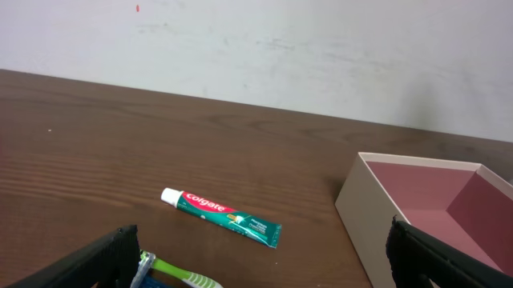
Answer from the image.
Input: How far is the tube seen at x=236, y=220 from the end effector fingertips, in cm? Round it.
Output: 21cm.
